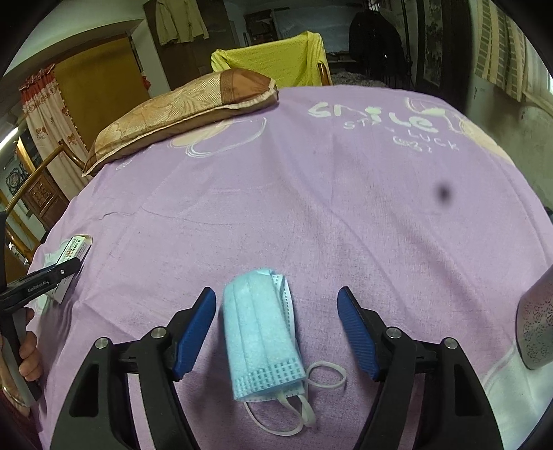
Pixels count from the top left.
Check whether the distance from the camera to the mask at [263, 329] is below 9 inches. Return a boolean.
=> true
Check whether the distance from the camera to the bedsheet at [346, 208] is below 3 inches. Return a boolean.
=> false
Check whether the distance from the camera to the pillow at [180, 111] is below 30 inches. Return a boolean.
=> true
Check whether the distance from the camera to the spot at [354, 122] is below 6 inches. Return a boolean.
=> false
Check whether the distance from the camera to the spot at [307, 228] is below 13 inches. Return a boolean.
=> true
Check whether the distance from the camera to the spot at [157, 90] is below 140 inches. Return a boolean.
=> true
